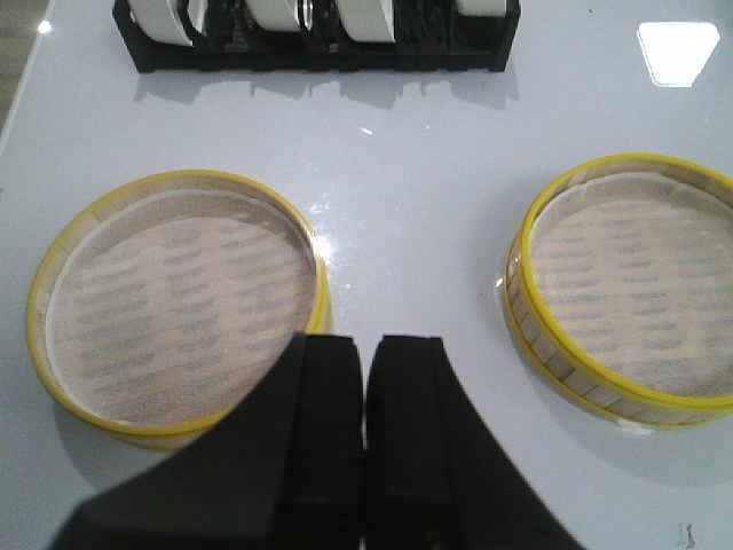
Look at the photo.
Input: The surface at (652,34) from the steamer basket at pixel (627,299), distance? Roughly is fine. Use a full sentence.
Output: The estimated distance from the steamer basket at pixel (627,299) to the surface at (652,34) is 36 centimeters.
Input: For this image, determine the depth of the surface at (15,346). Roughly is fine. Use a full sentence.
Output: Measured from the camera, the surface at (15,346) is 47 centimeters away.
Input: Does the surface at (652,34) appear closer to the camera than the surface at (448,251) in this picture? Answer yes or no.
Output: No
